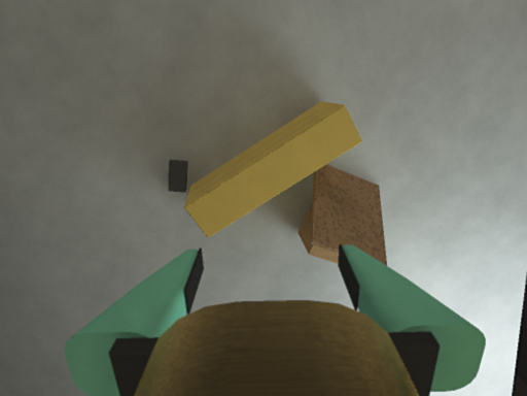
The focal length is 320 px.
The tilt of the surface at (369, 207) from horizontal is 53°.
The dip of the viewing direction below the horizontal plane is 70°.
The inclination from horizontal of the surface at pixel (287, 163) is 0°.
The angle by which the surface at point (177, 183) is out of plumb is 90°.
